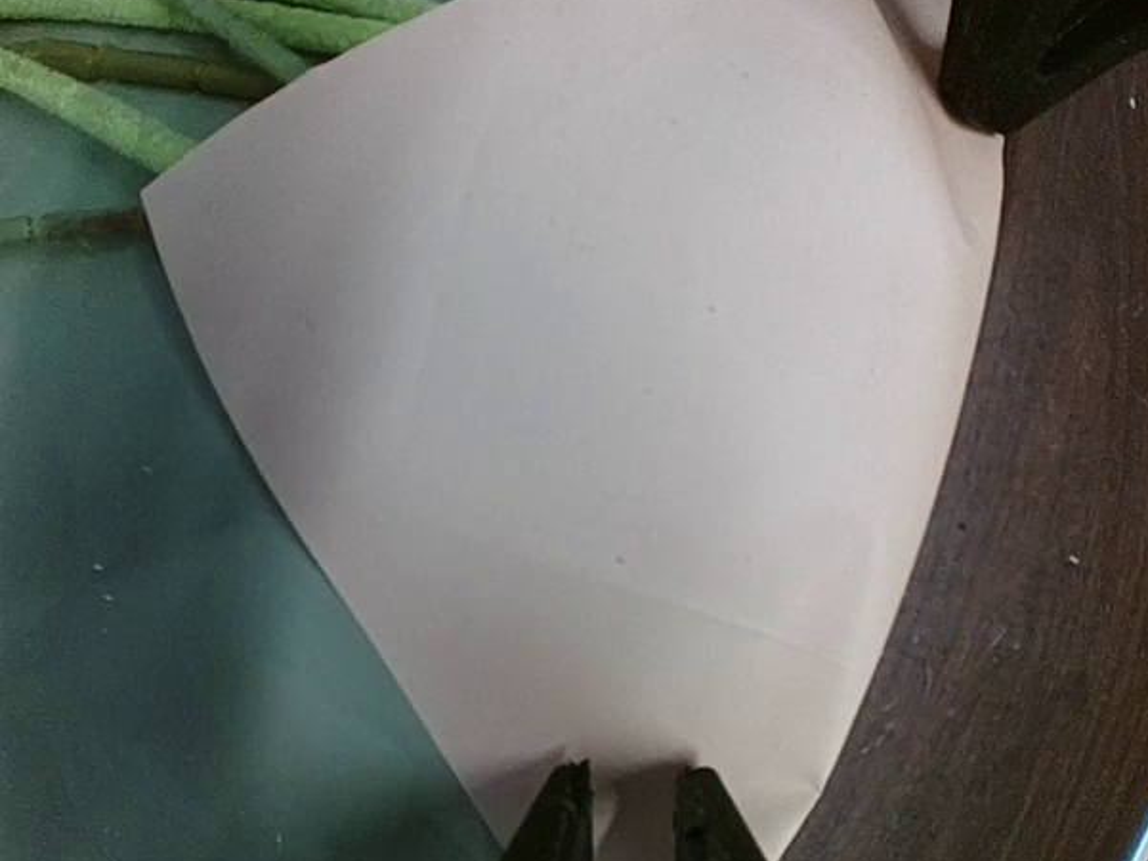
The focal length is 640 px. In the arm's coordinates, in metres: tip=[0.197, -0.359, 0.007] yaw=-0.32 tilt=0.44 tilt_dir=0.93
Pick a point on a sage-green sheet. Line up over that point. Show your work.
Sage-green sheet: pixel (153, 617)
Going straight down, the gripper lands at: (633, 795)
Gap right in the picture ≈ -0.078 m
Gap up in the picture ≈ 0.028 m
Picture right, in the arm's axes = (cos(yaw), sin(yaw)) = (cos(-0.32), sin(-0.32)) = (0.949, -0.315)
Picture up, in the arm's axes = (-sin(yaw), cos(yaw)) = (0.315, 0.949)
Move = gap right · picture right + gap up · picture up = -0.078 · (0.949, -0.315) + 0.028 · (0.315, 0.949) = (-0.065, 0.051) m
Target = tip + move = (0.197, -0.359) + (-0.065, 0.051) = (0.132, -0.308) m
Distance to move = √((-0.065)² + 0.051²) = 0.083 m
Lined up before the move (within 0.02 m)? 0.083 ≥ 0.02, so no
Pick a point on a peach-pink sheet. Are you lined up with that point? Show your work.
Peach-pink sheet: pixel (612, 369)
Going straight down, the gripper lands at: (633, 795)
Gap right in the picture ≈ -0.004 m
Gap up in the picture ≈ 0.066 m
Picture right, in the arm's axes = (cos(yaw), sin(yaw)) = (cos(-0.32), sin(-0.32)) = (0.949, -0.315)
Picture up, in the arm's axes = (-sin(yaw), cos(yaw)) = (0.315, 0.949)
Move = gap right · picture right + gap up · picture up = -0.004 · (0.949, -0.315) + 0.066 · (0.315, 0.949) = (0.017, 0.064) m
Target = tip + move = (0.197, -0.359) + (0.017, 0.064) = (0.214, -0.295) m
Distance to move = √(0.017² + 0.064²) = 0.066 m
Lined up (within 0.02 m)? 0.066 ≥ 0.02, so no
